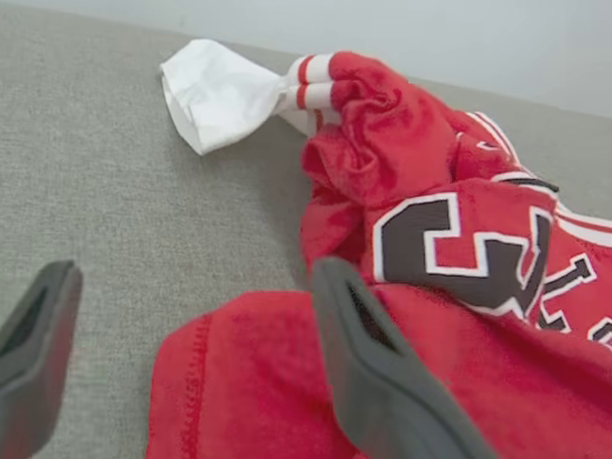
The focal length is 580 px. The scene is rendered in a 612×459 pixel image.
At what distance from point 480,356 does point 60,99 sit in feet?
0.680

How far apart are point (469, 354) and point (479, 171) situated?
6.5cm

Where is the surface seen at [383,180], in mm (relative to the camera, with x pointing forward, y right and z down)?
(212, 26, -17)

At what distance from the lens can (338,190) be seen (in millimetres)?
228

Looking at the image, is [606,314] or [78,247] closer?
[78,247]

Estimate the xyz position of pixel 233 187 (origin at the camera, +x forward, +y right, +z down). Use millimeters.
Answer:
(258, -32, -18)

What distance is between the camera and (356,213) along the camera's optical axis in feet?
0.729

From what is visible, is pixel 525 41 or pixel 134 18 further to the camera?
pixel 525 41

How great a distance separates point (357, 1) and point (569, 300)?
17.79 inches

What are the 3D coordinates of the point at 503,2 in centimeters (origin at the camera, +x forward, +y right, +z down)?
(68.2, 21.4, -25.2)

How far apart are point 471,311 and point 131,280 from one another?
0.114 metres

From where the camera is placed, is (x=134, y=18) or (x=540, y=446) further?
(x=134, y=18)

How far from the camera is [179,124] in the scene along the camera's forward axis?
266 mm

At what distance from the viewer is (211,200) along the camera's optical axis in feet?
0.807

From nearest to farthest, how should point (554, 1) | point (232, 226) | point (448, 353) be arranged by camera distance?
1. point (448, 353)
2. point (232, 226)
3. point (554, 1)

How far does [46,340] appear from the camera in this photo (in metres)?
0.080

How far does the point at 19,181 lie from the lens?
0.210 m

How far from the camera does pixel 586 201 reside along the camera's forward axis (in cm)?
38.9

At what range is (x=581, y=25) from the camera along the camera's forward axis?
741mm

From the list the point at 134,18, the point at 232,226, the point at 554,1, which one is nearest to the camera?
the point at 232,226

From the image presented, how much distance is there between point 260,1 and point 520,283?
468mm

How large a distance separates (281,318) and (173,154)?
4.42 inches

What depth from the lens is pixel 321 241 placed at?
0.227 m
